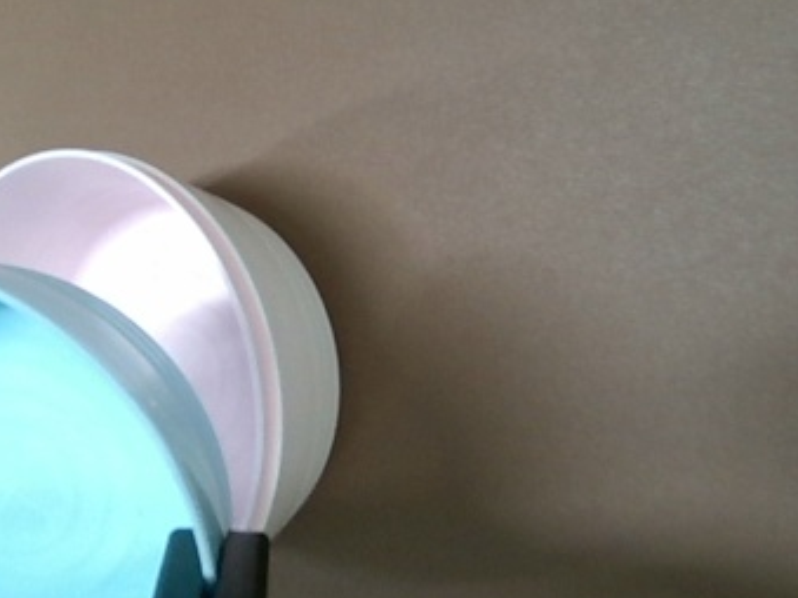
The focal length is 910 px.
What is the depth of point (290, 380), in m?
0.210
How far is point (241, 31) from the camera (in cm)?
25.6
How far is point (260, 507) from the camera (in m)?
0.205
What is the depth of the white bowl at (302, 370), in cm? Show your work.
Real span ≈ 10.8 cm
Edge pixels: (16, 160), (328, 450)
Apparent span = √((328 - 16)² + (450 - 160)²) = 426 px
Depth = focal length × real span / apparent span = 910 × 10.8 / 426 = 23.1 cm
